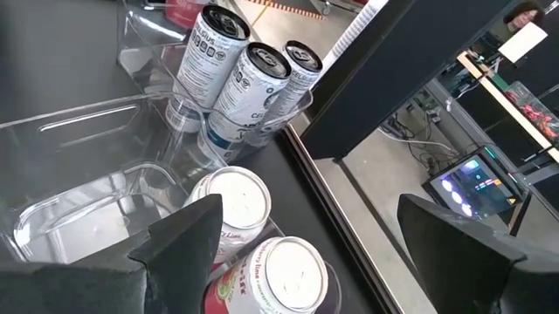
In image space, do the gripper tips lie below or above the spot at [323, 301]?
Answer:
above
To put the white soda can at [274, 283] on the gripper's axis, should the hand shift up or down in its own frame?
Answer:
down
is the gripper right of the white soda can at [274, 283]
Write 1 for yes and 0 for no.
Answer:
1
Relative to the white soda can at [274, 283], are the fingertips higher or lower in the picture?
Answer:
higher
